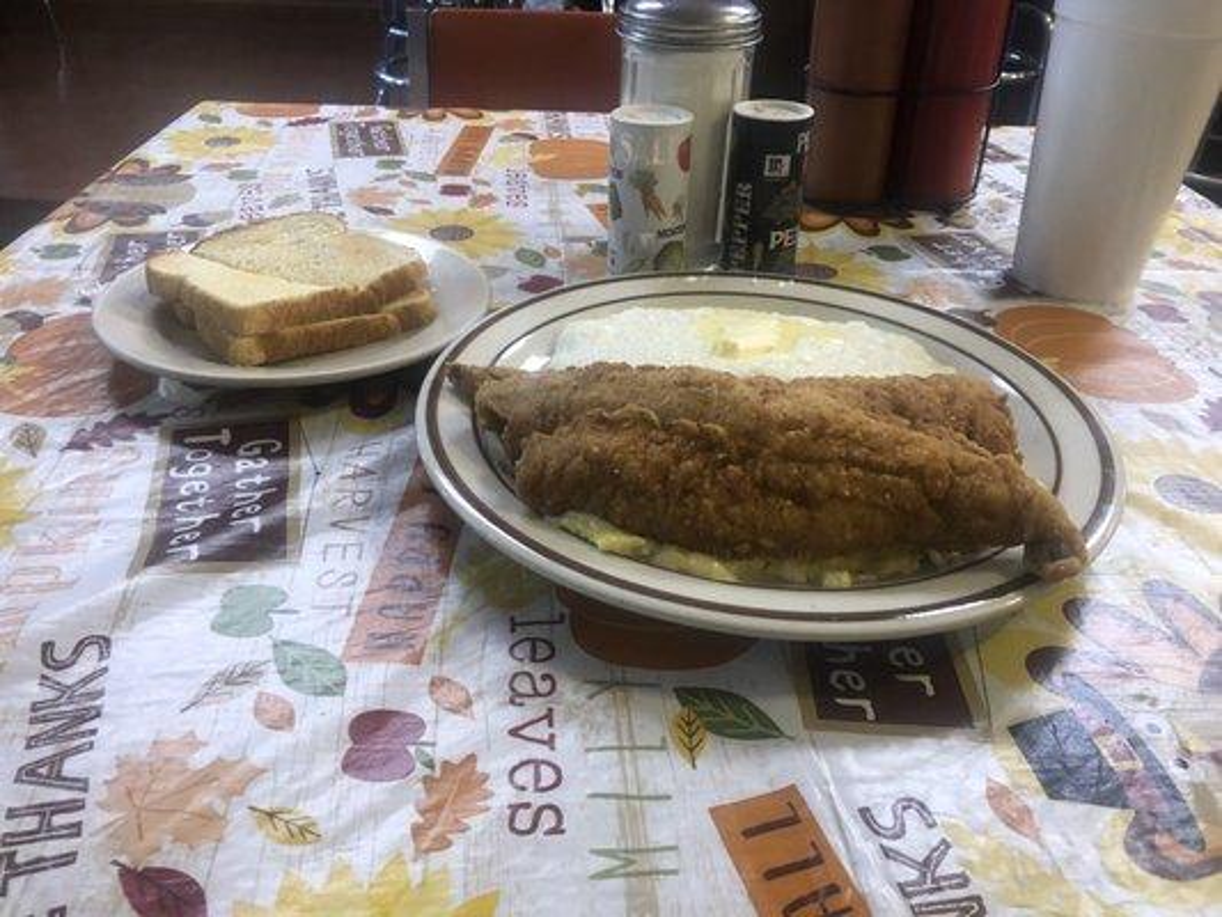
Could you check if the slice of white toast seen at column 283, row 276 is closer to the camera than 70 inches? Yes
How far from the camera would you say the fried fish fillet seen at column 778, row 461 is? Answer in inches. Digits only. 23.5
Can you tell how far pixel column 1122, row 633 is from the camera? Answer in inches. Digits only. 23.8
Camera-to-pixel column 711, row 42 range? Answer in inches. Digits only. 33.3
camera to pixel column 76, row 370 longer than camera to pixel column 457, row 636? Yes
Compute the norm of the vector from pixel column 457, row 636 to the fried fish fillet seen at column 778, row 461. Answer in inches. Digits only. 5.3
